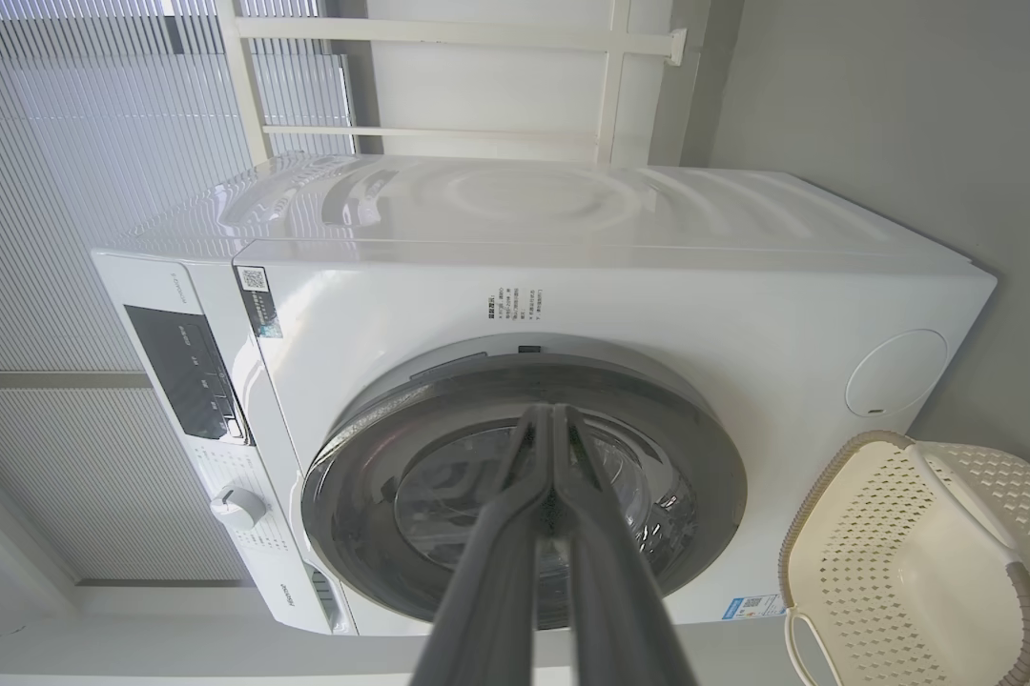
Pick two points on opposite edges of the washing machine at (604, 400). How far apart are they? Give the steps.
Physical span ~ 79.5 cm
Edge pixels: (156, 390), (920, 408)
Apparent span = sqrt((920 - 156)**2 + (408 - 390)**2) = 764 px
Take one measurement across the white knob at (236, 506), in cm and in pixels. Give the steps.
Physical span ~ 5.4 cm
Edge pixels: (220, 491), (254, 524)
Apparent span = sqrt((254 - 220)**2 + (524 - 491)**2) = 47 px
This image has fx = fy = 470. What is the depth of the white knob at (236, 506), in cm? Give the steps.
Depth = focal length * physical span / apparent span = 470 * 5.4 / 47 = 54.0 cm
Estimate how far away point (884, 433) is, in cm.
42.6
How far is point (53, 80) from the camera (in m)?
1.12
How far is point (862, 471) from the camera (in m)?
0.48
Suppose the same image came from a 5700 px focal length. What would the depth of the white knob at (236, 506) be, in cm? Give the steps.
Depth = focal length * physical span / apparent span = 5700 * 5.4 / 47 = 654.9 cm
